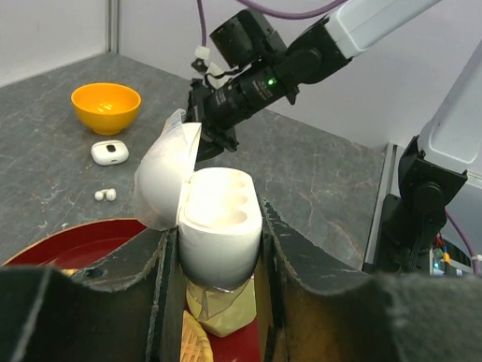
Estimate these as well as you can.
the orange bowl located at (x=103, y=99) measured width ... 0.098 m
